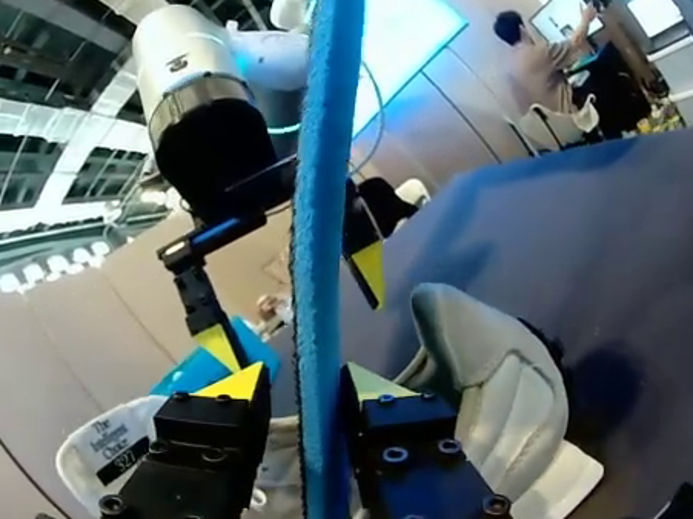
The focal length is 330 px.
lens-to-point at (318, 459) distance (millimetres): 81
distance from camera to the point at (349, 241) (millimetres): 191
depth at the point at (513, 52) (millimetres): 1499
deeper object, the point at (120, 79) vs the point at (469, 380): point at (120, 79)
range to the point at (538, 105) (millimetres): 1381
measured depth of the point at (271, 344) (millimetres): 875
